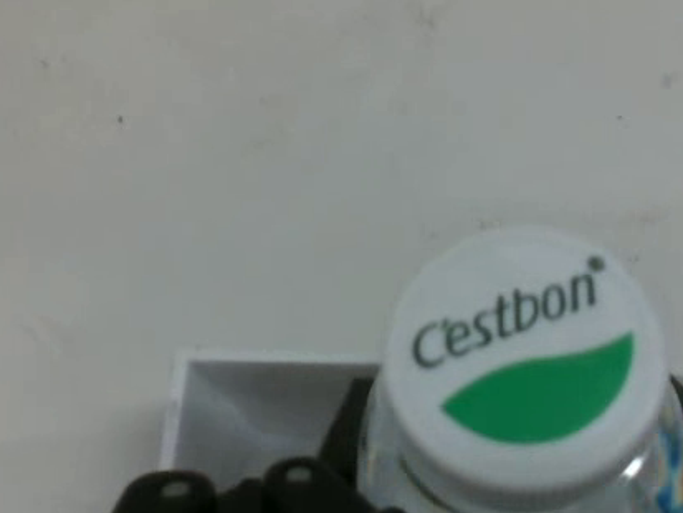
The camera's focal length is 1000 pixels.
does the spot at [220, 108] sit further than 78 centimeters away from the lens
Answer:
No
